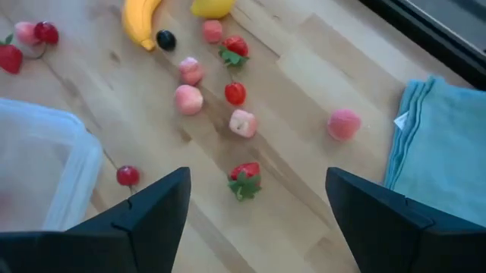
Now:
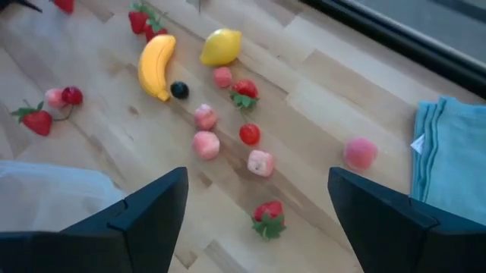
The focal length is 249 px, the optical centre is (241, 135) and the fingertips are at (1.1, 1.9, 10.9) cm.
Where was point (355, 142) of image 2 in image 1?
[340, 113]
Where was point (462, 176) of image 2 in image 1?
[437, 155]
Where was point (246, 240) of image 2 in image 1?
[219, 197]
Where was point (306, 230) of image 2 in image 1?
[280, 193]
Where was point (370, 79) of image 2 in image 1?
[364, 50]
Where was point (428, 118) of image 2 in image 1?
[415, 96]
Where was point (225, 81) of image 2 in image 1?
[215, 35]
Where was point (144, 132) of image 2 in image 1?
[124, 80]
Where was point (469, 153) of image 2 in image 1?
[448, 134]
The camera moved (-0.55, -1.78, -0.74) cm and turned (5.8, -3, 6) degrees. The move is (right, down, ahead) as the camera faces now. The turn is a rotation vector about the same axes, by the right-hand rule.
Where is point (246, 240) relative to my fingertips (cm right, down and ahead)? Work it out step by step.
Same point in image 1: (219, 197)
Lens distortion: small
Corrected for the turn = (219, 197) rotated by (-5.8, 3, -6) degrees = (240, 226)
Disparity in y = 226 - 240 = -14 px
Pixels from centre = 226 - 135 = 91 px
Depth = (focal length * move down - pixels from centre * move ahead) / disparity = (249 * (-1.78) - 91 * (-0.74)) / (-14) = (-443.22 - (-67.34)) / (-14) = -375.88 / (-14) = 26.8 cm
Right of the camera = (x - centre x) * depth / focal length = (246 - 241) * 26.8 / 249 = 0.5 cm
Down from the camera = (y - centre y) * depth / focal length = (240 - 135) * 26.8 / 249 = 11.3 cm
From the fingertips = (right, down, depth) - fingertips = (0.5, 11.3, 26.8) - (1.1, 1.9, 10.9) = (-0.6, 9.4, 15.9) cm
Would the fingertips close on that exact spot? no
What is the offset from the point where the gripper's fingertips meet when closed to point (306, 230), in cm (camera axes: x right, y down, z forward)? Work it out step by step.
Same point in image 1: (280, 193)
Lens distortion: small, but the point shifts too little to triangulate reliably
Depth ≈ 26.1 cm
Right of the camera = (x - centre x) * depth / focal length = (306 - 241) * 26.1 / 249 = 6.8 cm
Down from the camera = (y - centre y) * depth / focal length = (230 - 135) * 26.1 / 249 = 10.0 cm
From the fingertips = (right, down, depth) - fingertips = (6.8, 10.0, 26.1) - (1.1, 1.9, 10.9) = (5.7, 8.1, 15.2) cm
Would the fingertips close on that exact spot? no
